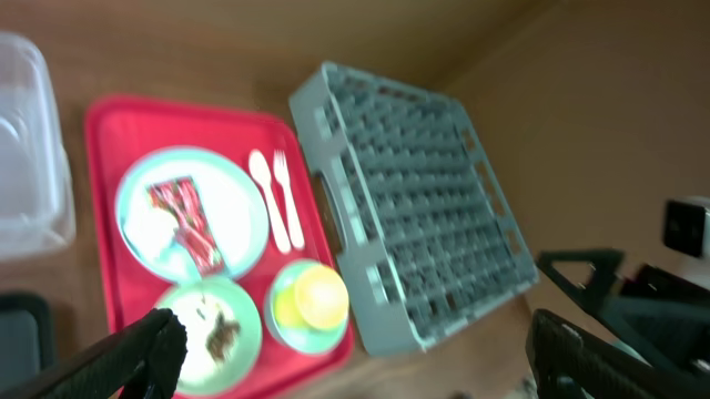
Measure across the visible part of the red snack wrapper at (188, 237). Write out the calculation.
True size ~ 12.7 cm
Opposite edges: (167, 180), (203, 275)
Apparent size = sqrt((203 - 167)**2 + (275 - 180)**2) = 102 px
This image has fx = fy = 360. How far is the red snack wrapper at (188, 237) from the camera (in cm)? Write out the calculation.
Distance from the camera = focal length * true size / apparent size = 360 * 12.7 / 102 = 44.8 cm
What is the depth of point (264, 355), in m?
0.453
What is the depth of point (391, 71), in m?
0.938
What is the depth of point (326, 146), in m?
0.604
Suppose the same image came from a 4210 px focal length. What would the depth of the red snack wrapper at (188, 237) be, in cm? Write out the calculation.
Distance from the camera = focal length * true size / apparent size = 4210 * 12.7 / 102 = 524.2 cm
